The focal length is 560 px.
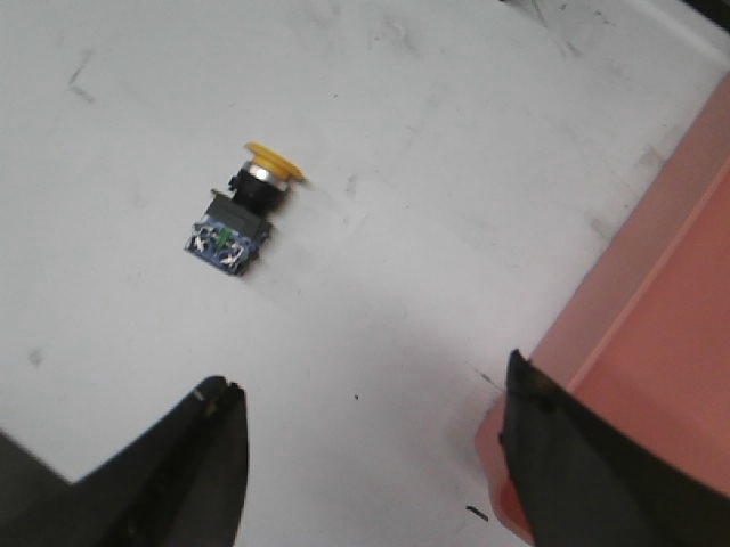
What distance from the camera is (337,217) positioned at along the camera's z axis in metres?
0.35

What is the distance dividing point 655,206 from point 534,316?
92 mm

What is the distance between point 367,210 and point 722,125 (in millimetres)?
198

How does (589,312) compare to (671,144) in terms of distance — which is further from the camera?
(671,144)

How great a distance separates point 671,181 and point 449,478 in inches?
8.47

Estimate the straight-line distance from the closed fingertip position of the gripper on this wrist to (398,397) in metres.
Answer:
0.24

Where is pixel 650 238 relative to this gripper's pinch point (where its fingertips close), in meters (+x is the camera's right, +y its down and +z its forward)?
(0.142, -0.043, 0.168)

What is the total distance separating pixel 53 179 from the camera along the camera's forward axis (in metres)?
0.35

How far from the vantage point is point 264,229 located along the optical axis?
336 millimetres

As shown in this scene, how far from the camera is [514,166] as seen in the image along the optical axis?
0.36 metres

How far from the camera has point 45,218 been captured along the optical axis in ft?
1.15

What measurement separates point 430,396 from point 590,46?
0.803 feet

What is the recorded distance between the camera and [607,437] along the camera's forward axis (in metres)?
0.08

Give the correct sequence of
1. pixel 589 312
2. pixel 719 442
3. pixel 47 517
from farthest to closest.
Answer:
pixel 719 442
pixel 589 312
pixel 47 517

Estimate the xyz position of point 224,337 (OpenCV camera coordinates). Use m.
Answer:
(-0.085, 0.048, 0.349)

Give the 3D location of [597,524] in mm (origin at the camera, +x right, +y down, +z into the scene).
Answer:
(31, 35, 75)

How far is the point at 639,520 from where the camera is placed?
0.06 metres

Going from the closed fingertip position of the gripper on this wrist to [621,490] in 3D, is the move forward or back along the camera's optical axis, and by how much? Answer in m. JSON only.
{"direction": "back", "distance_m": 0.046}

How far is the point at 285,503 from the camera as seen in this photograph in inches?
13.46

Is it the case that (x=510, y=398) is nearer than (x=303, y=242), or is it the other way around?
(x=510, y=398)

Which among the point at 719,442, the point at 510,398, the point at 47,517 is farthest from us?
the point at 719,442

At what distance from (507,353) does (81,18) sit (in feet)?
1.12

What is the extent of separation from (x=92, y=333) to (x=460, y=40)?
11.61 inches

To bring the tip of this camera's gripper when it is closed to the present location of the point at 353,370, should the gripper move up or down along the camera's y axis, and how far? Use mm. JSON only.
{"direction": "down", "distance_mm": 37}

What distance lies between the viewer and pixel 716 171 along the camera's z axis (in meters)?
0.26

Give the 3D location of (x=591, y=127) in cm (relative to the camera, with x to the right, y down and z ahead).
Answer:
(14.6, -8.5, 35.9)
